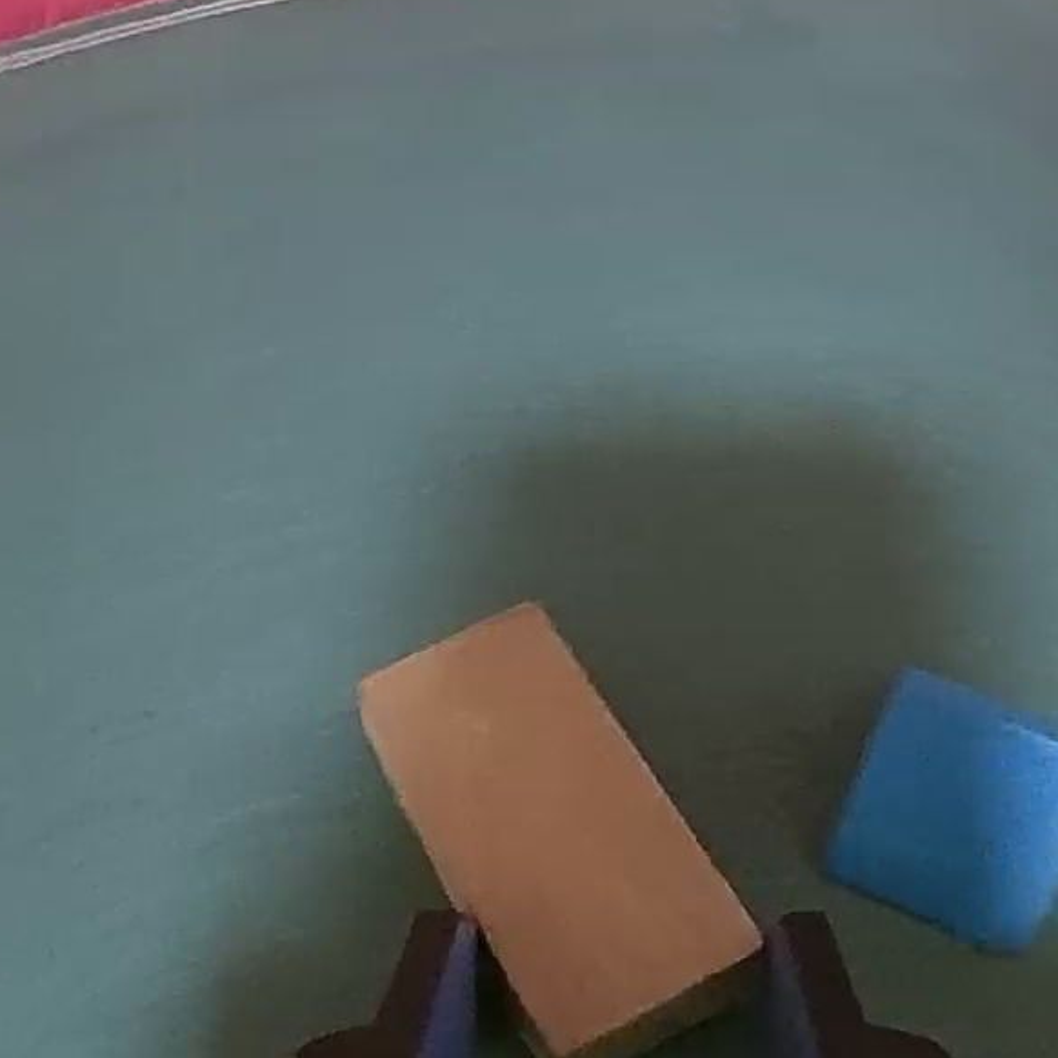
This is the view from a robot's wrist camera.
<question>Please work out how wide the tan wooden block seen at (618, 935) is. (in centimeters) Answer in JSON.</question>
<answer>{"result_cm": 2.8}</answer>
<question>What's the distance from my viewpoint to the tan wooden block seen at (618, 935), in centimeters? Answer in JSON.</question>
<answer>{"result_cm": 12.0}</answer>
